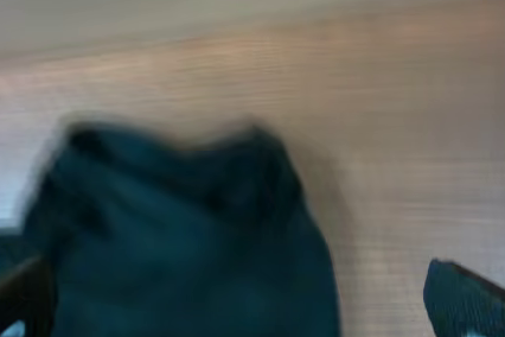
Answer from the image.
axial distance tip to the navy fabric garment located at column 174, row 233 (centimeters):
9
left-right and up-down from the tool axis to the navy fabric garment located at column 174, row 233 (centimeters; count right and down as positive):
-4, 6
